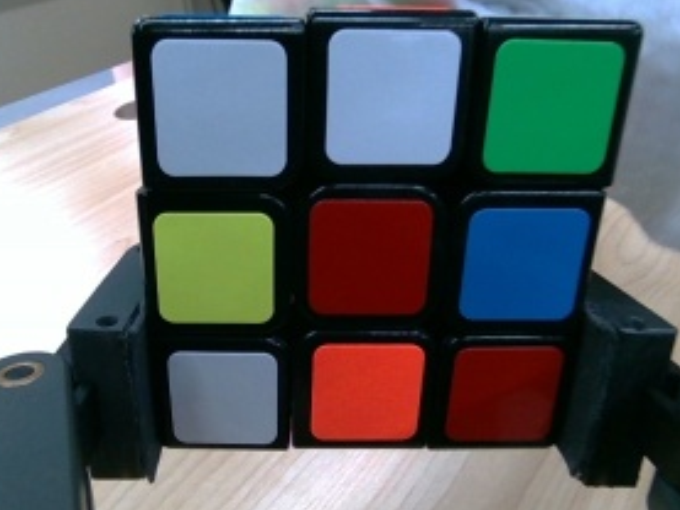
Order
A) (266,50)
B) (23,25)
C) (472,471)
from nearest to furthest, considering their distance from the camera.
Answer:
(266,50)
(472,471)
(23,25)

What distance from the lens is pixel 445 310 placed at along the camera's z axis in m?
0.081

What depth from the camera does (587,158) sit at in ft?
0.248

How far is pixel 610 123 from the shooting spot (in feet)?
0.244

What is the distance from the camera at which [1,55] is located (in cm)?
134.9

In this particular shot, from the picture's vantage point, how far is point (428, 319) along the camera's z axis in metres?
0.081

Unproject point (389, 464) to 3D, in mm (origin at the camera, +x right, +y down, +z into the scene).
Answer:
(16, 71, 181)

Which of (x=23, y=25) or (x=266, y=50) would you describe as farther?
(x=23, y=25)

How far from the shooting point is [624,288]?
250mm

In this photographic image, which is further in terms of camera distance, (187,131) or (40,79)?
(40,79)

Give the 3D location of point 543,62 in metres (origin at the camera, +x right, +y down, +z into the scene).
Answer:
(0.026, -0.025, 0.071)

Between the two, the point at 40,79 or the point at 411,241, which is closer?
the point at 411,241

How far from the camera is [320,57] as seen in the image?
6.9cm

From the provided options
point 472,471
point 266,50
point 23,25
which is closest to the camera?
point 266,50

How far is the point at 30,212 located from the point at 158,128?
0.307 m

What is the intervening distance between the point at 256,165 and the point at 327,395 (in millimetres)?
37

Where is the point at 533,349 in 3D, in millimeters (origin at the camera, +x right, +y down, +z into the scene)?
(28, 14, 82)

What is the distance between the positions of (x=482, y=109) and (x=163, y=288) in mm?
51

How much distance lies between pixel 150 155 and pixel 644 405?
0.077 metres

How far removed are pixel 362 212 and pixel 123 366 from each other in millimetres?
39

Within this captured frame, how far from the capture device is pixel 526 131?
0.074 m

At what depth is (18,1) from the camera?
4.401 feet

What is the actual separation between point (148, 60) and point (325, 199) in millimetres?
30
